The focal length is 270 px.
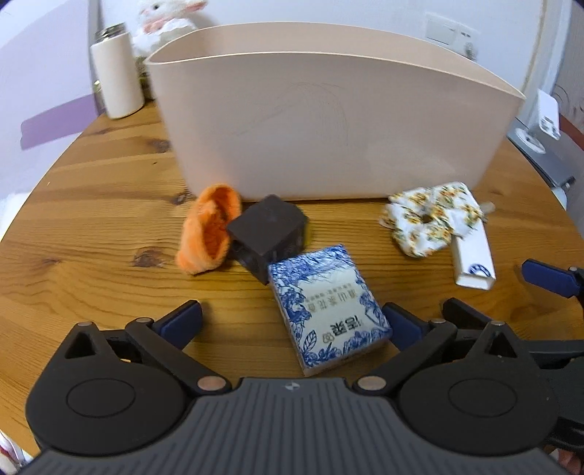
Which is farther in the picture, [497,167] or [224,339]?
[497,167]

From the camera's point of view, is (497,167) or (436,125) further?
(497,167)

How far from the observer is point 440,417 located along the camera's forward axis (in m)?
0.043

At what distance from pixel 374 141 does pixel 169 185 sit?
0.175 metres

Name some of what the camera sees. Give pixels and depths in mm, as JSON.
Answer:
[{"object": "white flask", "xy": [117, 73], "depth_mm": 277}, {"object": "round wooden table", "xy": [91, 219], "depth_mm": 196}, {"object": "blue-and-white patterned box", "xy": [329, 311], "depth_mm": 130}, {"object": "dark cube", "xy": [270, 234], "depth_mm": 150}, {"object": "floral scrunchie", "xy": [431, 219], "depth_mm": 174}, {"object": "white box", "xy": [473, 256], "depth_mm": 162}]

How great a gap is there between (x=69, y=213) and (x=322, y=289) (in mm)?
250

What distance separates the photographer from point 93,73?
0.418 metres

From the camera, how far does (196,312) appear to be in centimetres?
13.2

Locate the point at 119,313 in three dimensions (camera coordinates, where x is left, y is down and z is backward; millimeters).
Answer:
(112, 49, -145)

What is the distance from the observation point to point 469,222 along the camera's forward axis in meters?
0.164

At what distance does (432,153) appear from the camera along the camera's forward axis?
16.8 cm

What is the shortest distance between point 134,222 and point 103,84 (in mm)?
277

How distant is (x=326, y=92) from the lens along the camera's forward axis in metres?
0.129

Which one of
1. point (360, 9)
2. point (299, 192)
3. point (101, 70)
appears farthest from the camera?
point (360, 9)

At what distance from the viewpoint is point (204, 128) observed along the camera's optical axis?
142mm

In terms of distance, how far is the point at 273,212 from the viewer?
0.160 m

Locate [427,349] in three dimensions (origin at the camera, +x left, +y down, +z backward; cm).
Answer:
(-4.2, 3.5, -7.3)

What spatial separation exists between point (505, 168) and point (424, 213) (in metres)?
0.229
